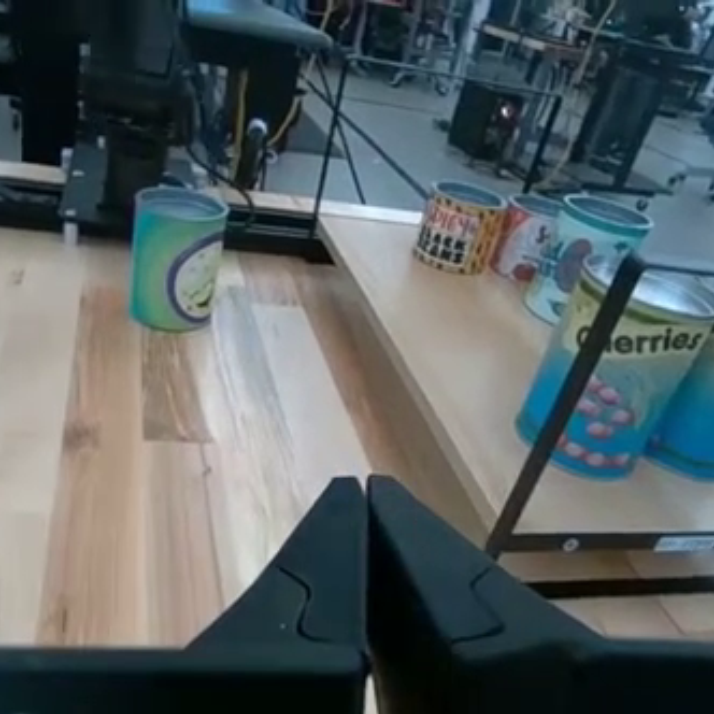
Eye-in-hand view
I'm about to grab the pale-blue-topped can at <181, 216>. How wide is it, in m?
0.061

